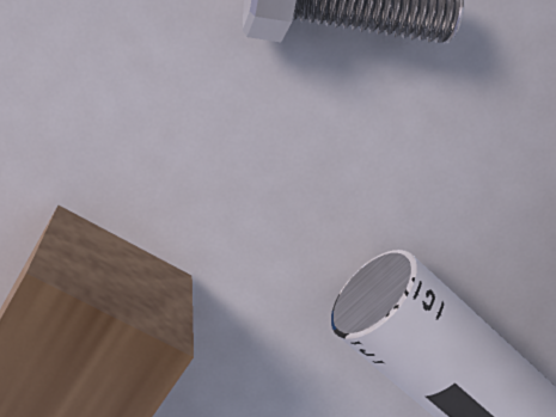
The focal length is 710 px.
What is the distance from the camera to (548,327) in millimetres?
138

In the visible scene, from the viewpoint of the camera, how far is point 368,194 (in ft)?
0.405

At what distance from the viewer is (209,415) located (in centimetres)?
13.6

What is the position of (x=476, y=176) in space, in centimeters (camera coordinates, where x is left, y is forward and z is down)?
(-3.3, 12.5, -0.5)

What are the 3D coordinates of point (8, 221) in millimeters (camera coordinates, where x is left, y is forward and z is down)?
(46, 117, 2)

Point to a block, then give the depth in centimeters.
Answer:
[81, 348], 9.8 centimeters

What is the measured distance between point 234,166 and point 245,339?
34 millimetres

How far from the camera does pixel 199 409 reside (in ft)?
0.444

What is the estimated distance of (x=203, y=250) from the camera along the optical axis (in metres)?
0.124

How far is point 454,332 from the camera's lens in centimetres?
11.6

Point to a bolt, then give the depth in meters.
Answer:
[343,0], 0.102 meters

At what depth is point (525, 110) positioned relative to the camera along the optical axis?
122 mm

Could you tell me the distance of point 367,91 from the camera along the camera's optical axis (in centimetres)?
11.7

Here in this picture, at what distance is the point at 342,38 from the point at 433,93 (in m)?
0.018

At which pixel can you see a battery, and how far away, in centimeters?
(486,391), 11.9 centimeters
